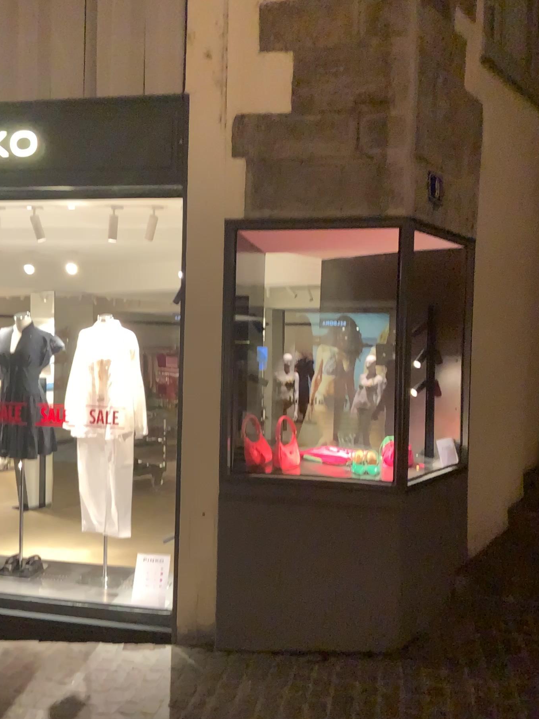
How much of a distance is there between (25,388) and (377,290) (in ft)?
8.09

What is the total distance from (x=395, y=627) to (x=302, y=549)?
0.63 meters

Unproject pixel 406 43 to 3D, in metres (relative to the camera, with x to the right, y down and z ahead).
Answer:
(0.72, -1.65, 3.32)

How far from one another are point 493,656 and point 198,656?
150 cm

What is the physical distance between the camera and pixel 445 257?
3.99 m

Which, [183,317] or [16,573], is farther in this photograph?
[16,573]

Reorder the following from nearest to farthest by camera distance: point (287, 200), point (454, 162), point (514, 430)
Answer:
point (287, 200), point (454, 162), point (514, 430)

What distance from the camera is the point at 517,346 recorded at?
15.1 feet

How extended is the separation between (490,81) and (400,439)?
2511 millimetres

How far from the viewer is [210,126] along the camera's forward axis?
11.5 feet

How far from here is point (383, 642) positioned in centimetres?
334

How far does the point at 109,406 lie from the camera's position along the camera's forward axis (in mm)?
4113

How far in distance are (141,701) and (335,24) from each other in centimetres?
351

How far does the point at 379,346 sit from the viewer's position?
4301 millimetres

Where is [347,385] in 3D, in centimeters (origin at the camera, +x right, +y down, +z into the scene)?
(58, 20, 477)

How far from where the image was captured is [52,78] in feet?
13.2

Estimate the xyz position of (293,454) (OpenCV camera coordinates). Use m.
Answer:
(0.14, 0.56, 3.74)

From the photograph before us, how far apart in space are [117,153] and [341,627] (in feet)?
9.48

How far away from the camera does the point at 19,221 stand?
4.06 m

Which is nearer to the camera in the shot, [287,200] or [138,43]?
[287,200]

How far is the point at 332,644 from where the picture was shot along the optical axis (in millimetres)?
3364

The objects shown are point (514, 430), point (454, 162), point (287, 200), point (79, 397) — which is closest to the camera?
point (287, 200)

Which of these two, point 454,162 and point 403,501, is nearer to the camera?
point 403,501
